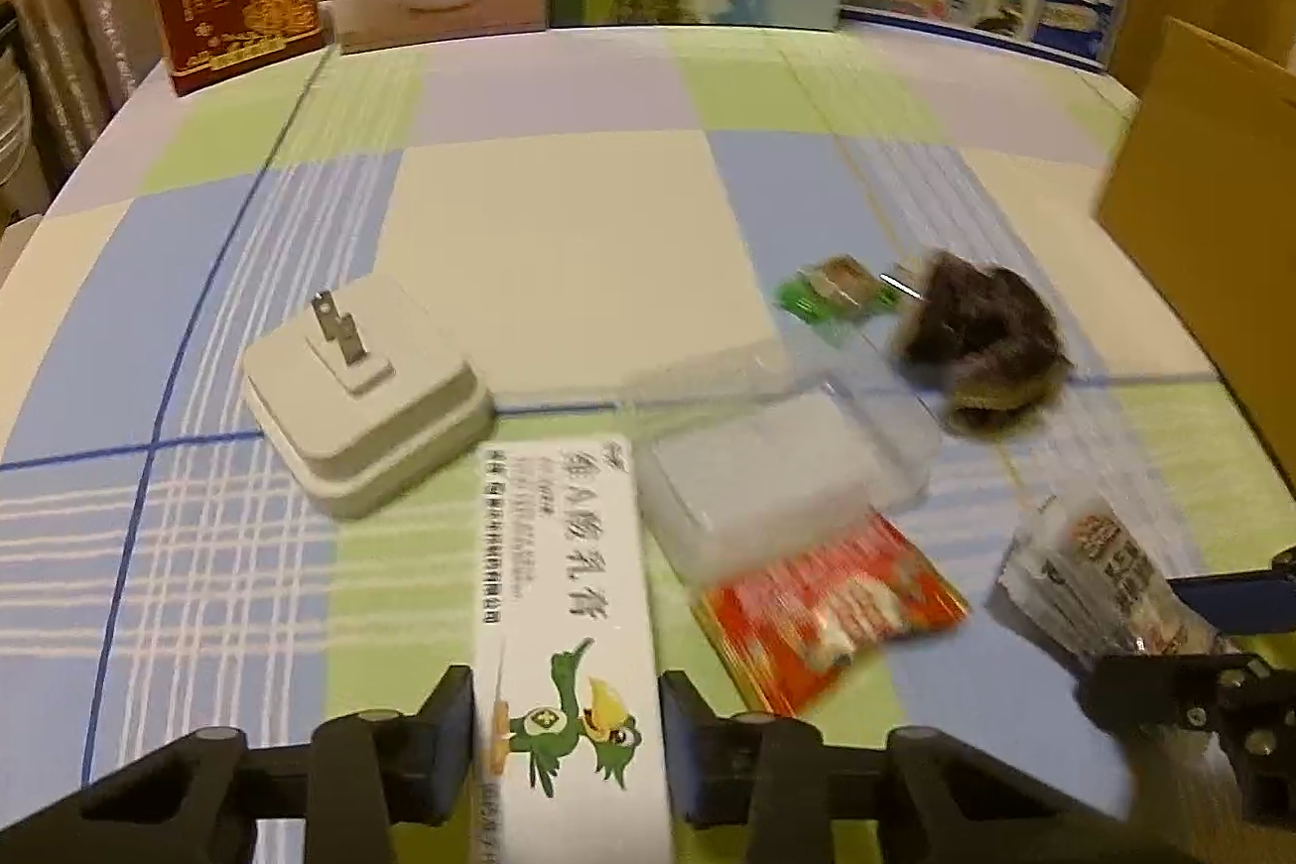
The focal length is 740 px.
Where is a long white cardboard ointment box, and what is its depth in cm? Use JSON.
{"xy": [570, 760], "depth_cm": 13.5}
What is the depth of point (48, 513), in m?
0.213
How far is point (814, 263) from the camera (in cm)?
27.5
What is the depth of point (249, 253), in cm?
28.5
